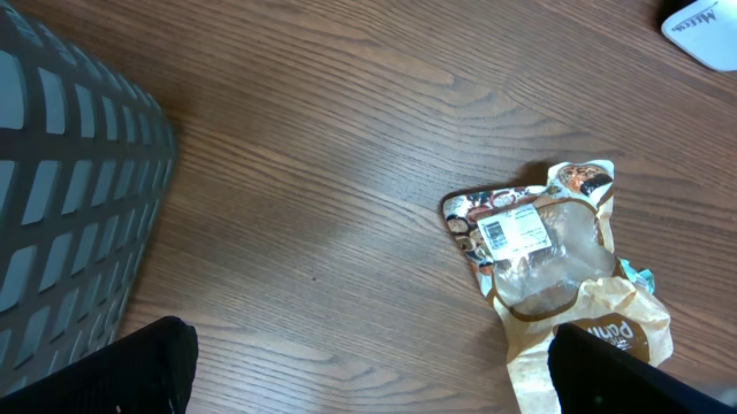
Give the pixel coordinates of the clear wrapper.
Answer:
(530, 246)

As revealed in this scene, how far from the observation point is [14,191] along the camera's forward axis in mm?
127

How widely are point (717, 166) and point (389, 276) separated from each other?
35.0cm

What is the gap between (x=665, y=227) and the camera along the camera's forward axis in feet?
1.24

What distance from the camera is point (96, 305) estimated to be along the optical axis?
0.23m

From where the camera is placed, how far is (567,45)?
1.129 ft

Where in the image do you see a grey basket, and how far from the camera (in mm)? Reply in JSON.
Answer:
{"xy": [58, 231], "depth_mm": 161}

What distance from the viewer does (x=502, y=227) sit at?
0.34 m

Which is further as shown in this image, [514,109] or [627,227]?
[627,227]

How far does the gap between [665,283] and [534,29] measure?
0.955 feet

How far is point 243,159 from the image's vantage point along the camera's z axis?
1.078 feet

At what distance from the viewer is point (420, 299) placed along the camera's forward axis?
0.36 metres

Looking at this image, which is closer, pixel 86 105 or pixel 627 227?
pixel 86 105

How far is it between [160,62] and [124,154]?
15.2 centimetres

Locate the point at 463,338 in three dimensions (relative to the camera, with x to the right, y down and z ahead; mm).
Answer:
(92, 129, 370)

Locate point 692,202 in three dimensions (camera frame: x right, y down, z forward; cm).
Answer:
(32.7, -0.6, 37.6)

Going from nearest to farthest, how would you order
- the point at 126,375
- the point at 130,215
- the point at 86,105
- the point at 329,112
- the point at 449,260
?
1. the point at 126,375
2. the point at 86,105
3. the point at 130,215
4. the point at 329,112
5. the point at 449,260

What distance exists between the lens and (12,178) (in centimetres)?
12.4

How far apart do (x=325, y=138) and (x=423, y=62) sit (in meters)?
0.11
